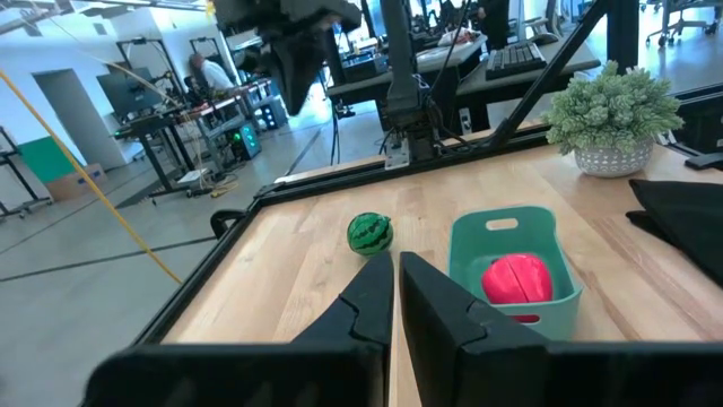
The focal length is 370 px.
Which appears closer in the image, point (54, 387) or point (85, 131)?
point (54, 387)

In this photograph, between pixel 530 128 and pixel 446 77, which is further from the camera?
pixel 446 77

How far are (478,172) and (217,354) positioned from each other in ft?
2.171

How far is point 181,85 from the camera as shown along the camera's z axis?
417.4 centimetres

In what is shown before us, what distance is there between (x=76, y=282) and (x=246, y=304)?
127.95 inches

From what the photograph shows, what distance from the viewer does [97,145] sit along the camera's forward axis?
529.9 cm

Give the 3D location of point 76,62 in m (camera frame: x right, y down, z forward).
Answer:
(-3.905, -1.957, 4.901)

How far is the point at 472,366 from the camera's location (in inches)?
2.15

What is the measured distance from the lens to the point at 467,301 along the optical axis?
2.89 inches

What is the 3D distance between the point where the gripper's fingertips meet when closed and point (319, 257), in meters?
0.436

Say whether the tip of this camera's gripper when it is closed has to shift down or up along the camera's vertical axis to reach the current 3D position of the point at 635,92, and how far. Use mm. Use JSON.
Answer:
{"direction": "up", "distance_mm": 164}

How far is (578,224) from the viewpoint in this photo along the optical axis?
43.6 centimetres

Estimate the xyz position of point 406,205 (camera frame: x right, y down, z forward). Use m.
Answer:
(0.070, -0.003, 0.613)

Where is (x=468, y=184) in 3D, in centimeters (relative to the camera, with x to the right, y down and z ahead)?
(17.6, -3.8, 62.1)

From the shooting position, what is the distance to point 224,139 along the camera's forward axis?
4.810m

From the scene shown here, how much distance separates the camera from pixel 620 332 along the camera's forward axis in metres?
0.292

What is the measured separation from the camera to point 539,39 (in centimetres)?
135.6

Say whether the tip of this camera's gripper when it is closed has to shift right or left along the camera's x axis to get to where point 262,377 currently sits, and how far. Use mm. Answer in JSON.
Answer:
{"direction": "left", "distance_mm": 20}

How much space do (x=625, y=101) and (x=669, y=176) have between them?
0.411 feet

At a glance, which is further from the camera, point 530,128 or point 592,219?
point 530,128

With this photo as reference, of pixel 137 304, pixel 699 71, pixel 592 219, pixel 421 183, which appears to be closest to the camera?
pixel 592 219

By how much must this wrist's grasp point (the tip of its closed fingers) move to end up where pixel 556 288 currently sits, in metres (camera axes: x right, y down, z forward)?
(0.170, 0.057, 0.232)

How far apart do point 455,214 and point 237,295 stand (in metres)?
0.329

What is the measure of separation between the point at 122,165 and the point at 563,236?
664.7cm

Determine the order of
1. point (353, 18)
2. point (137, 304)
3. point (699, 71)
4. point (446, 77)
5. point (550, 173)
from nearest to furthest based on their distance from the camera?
point (353, 18) < point (550, 173) < point (446, 77) < point (137, 304) < point (699, 71)

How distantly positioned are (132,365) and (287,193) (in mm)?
756

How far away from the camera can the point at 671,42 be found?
4.016m
